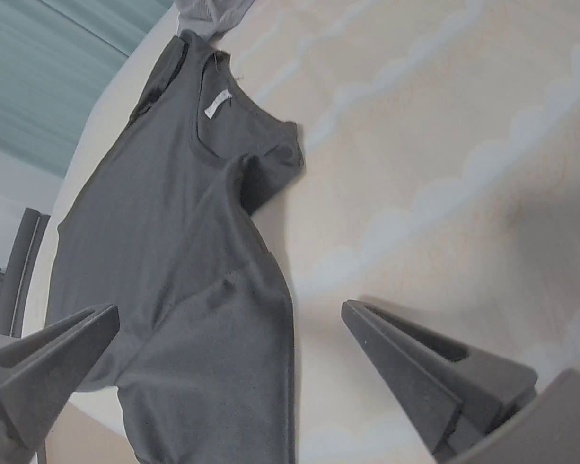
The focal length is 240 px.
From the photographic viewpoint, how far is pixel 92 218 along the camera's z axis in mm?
329

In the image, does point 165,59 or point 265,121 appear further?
point 165,59

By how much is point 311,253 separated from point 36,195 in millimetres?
2822

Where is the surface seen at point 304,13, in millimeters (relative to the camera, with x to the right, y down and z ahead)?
(27, -203, 182)

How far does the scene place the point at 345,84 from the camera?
0.461 ft

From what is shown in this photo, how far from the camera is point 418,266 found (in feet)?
0.328

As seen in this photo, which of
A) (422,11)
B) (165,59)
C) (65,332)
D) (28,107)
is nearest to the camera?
(65,332)

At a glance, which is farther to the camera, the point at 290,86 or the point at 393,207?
the point at 290,86

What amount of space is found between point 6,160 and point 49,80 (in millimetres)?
1123

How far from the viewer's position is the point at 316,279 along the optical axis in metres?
0.122

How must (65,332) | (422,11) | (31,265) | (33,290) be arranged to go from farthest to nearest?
(31,265)
(33,290)
(422,11)
(65,332)

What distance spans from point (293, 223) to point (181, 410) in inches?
5.32

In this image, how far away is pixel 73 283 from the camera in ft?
0.995

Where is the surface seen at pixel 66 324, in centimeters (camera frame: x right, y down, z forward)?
(-7.0, 3.5, 5.8)

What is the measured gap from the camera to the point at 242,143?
0.174 m

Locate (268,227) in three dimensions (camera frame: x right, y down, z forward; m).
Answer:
(-0.012, -0.002, 0.144)

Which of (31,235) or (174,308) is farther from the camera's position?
(31,235)

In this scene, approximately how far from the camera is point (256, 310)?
0.127 metres

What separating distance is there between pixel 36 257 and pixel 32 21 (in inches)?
74.57

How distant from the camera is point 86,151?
603 mm

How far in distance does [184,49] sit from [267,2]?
135mm

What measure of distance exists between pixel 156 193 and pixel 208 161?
0.080 meters

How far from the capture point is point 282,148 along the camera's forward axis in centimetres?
15.3
